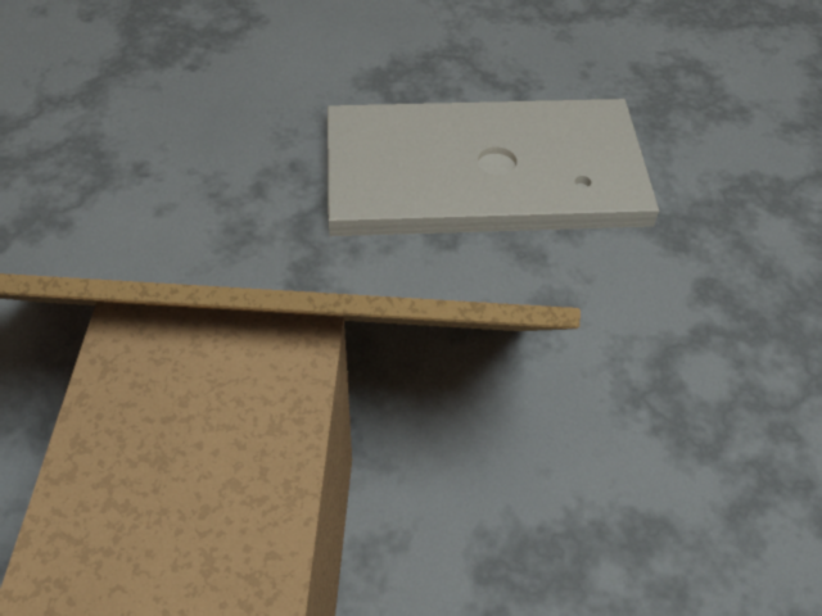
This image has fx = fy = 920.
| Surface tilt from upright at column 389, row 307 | 54° |
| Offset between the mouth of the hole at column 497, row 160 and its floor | 0.3cm |
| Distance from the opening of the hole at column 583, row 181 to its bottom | 0.4cm |
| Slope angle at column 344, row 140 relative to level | 0° |
